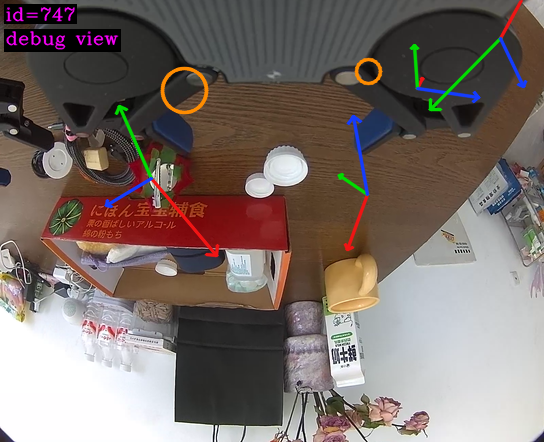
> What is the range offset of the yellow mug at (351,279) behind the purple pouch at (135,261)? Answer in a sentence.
Behind the purple pouch at (135,261), at a greater camera distance, sits the yellow mug at (351,279), by 8.5 centimetres.
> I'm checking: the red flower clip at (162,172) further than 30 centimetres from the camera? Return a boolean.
false
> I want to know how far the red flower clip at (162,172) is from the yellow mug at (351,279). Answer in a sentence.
The red flower clip at (162,172) and the yellow mug at (351,279) are 33.7 centimetres apart.
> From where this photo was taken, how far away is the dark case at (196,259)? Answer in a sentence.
Seen from the camera, the dark case at (196,259) lies at a depth of 34.3 centimetres.
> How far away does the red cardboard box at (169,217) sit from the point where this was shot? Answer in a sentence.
The z-distance from the camera to the red cardboard box at (169,217) is 26.0 centimetres.
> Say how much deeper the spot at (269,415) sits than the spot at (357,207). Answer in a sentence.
The front-to-back separation from the spot at (357,207) back to the spot at (269,415) is 14.0 centimetres.
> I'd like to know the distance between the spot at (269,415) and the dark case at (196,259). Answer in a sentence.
The 3D distance between the spot at (269,415) and the dark case at (196,259) comes to 42.9 centimetres.
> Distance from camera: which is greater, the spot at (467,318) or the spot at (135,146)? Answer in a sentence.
As for the spot at (467,318) and the spot at (135,146), the farther away is the spot at (467,318).
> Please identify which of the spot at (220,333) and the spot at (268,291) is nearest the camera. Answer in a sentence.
Comparing the spot at (220,333) and the spot at (268,291), the smaller distance from the camera belongs to the spot at (268,291).
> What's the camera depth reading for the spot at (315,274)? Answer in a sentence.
From where the picture was taken, the spot at (315,274) is about 48.6 centimetres away.
